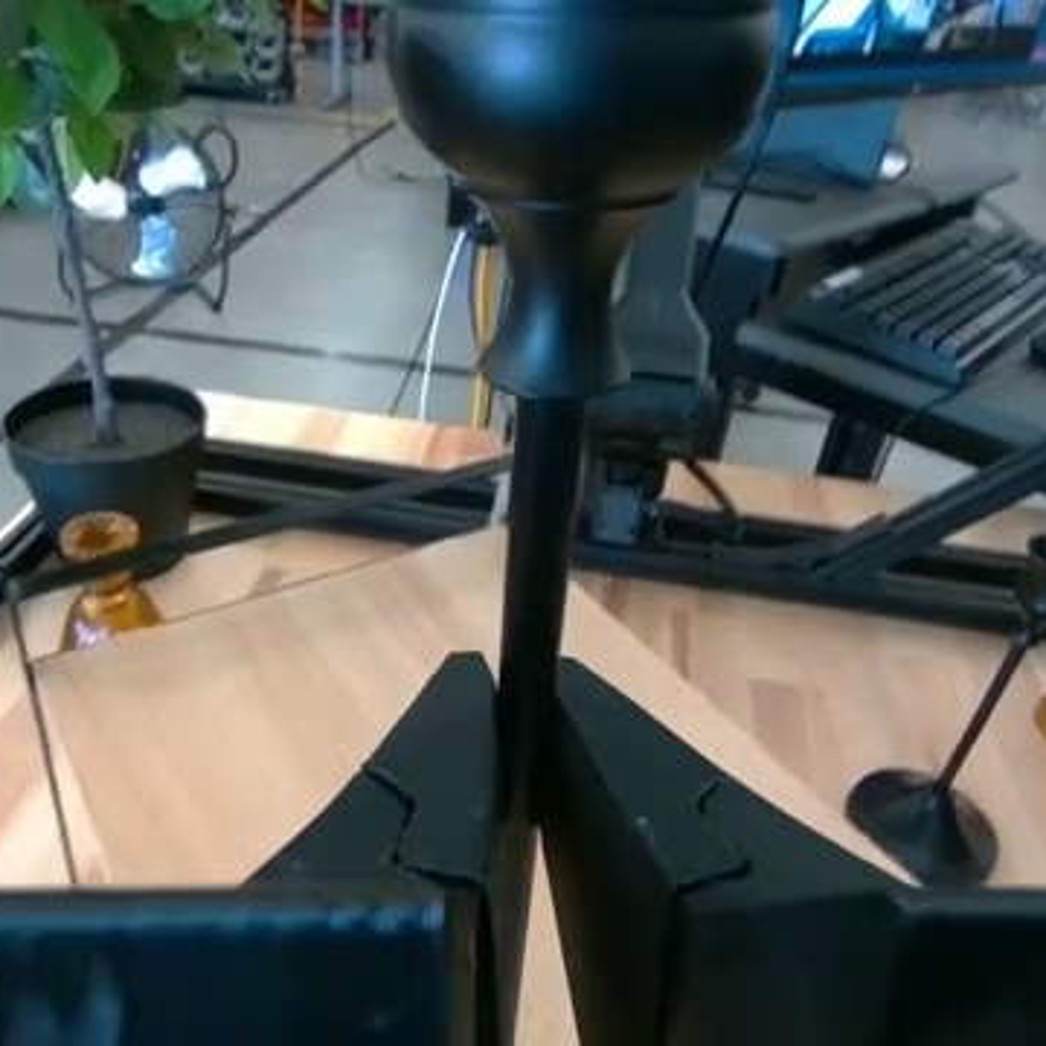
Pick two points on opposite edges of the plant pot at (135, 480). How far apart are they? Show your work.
Physical size ~ 10.3 cm
Edges: (13, 460), (199, 460)
Apparent size = 199 - 13 = 186 px
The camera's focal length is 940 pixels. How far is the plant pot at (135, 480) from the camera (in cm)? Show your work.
Depth = focal length * physical size / apparent size = 940 * 10.3 / 186 = 52.1 cm
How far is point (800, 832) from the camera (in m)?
0.066
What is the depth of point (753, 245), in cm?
82.5
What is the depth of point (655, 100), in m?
0.065
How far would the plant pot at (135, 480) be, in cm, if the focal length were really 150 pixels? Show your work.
Depth = focal length * physical size / apparent size = 150 * 10.3 / 186 = 8.3 cm
